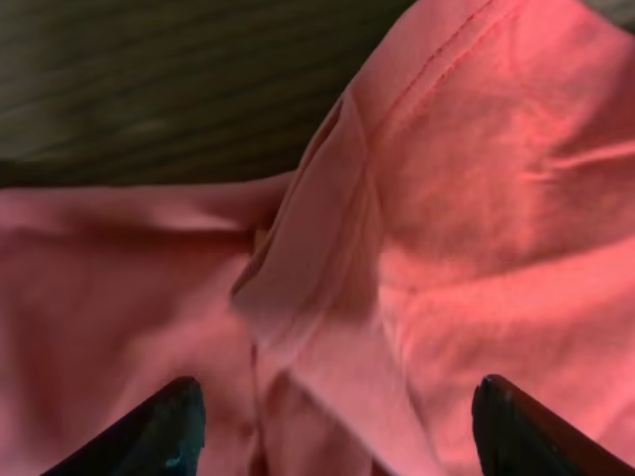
Which of the spot at x=361, y=442 or the spot at x=200, y=83 is the shorter distance from the camera? Reply in plain English.
The spot at x=200, y=83 is nearer.

What's the z-distance of the spot at x=66, y=298 from the camera? Reply in plain English.
13.5 cm.

Range to the spot at x=87, y=318? Reply in plain English.
It's about 13.7 cm away.

Work out how far the spot at x=528, y=27 is from the camera's viewpoint. Reply in plain English.
Looks like 12.3 cm.

I want to know how far the spot at x=432, y=392 is from the camera. Reply in plain English.
Roughly 14.5 cm from the viewpoint.

How far is the spot at x=401, y=113 from where the picture was taken? Reply in plain English.
About 12.7 cm from the camera.

